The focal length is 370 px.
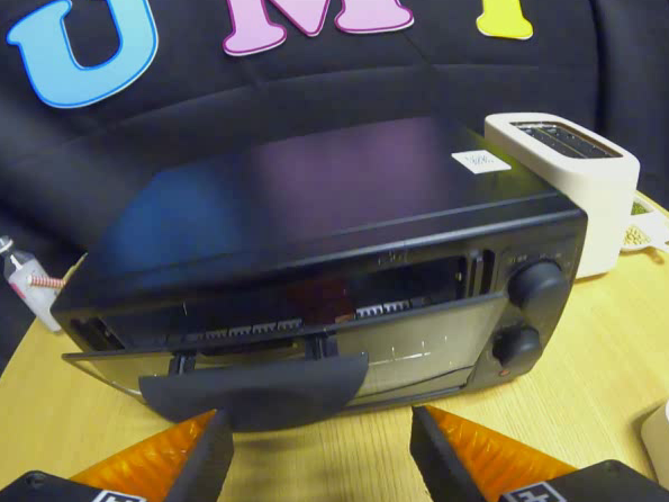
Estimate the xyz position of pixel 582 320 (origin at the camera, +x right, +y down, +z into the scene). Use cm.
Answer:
(25.4, 7.6, 30.6)

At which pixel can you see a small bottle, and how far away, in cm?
[20,277], 38.3 cm

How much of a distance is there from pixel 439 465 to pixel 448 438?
0.52 inches

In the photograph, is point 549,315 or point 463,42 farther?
point 463,42

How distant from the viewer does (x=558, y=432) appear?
21.7 centimetres

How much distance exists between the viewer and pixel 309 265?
0.548 feet

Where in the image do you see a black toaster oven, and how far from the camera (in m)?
(327, 220), 0.192 m

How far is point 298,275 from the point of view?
16.8 cm

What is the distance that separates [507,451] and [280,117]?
2.191 feet

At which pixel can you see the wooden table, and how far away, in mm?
(598,366), 257 mm

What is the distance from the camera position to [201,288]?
0.559 ft

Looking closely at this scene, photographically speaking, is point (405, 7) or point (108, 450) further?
point (405, 7)

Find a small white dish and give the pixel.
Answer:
[648,235]

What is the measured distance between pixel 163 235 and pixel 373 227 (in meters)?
0.133

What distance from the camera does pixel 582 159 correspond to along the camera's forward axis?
28.6 cm

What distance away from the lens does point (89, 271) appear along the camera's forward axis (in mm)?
199

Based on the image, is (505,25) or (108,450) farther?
(505,25)

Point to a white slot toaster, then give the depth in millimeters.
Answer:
(575, 173), 278 millimeters

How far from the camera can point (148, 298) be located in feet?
0.564

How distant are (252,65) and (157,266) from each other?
0.552m

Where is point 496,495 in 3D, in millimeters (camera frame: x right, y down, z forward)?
(45, 74, 70)

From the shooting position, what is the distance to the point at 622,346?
265mm
